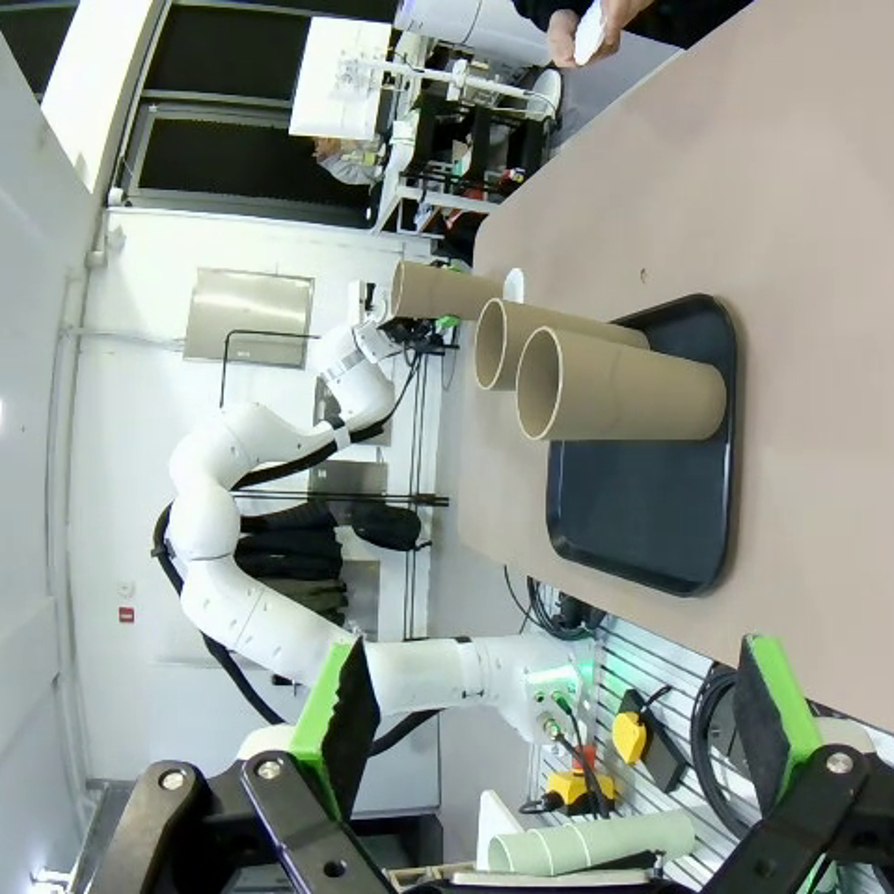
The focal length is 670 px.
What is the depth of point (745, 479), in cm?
51.8
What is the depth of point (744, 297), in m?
0.526
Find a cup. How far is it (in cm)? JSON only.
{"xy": [585, 390], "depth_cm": 47.9}
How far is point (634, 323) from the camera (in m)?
0.662
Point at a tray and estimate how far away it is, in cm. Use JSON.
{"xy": [639, 511], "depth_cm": 65.8}
